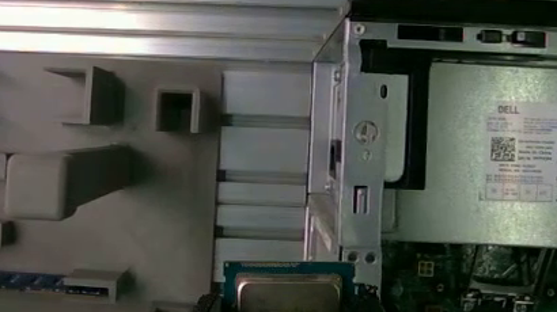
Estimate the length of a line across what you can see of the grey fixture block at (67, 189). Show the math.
Physical span ≈ 3.0 cm
Endpoints: (64, 152), (70, 216)
Span in pixels = √((70 − 64)² + (216 − 152)²) = 64 px
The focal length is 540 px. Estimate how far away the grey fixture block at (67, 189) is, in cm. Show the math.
Distance from the camera = focal length × physical span ÷ span in pixels = 540 × 3.0 ÷ 64 = 25.3 cm
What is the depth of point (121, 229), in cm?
37.8
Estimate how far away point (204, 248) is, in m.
0.378
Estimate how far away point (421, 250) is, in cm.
36.1
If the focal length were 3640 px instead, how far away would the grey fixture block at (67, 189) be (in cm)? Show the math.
Distance from the camera = focal length × physical span ÷ span in pixels = 3640 × 3.0 ÷ 64 = 170.6 cm
